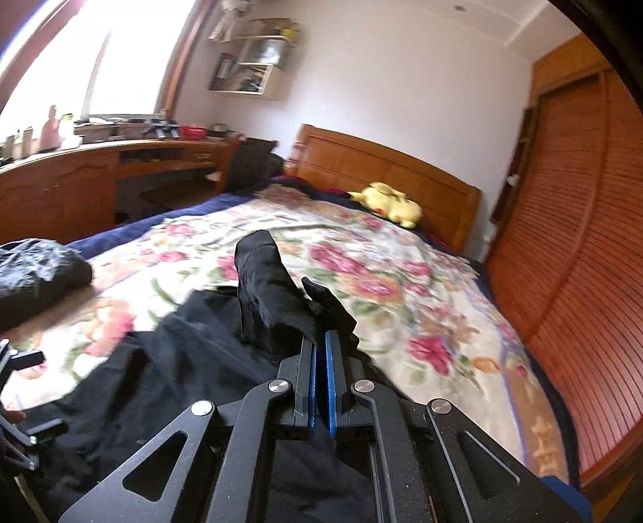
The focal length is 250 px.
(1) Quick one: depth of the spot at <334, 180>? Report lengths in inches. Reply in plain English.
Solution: From the lens, the spot at <334, 180> is about 68.6 inches away.
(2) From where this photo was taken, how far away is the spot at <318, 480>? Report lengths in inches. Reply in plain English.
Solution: The spot at <318, 480> sits 9.0 inches from the camera.
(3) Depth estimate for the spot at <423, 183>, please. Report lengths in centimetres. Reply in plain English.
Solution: The spot at <423, 183> appears at a camera distance of 162.1 centimetres.
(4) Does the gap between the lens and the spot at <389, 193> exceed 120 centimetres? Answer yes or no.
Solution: yes
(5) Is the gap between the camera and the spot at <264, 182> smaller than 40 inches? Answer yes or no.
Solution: no
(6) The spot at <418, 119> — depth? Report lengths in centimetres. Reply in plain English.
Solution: Seen from the camera, the spot at <418, 119> lies at a depth of 150.9 centimetres.
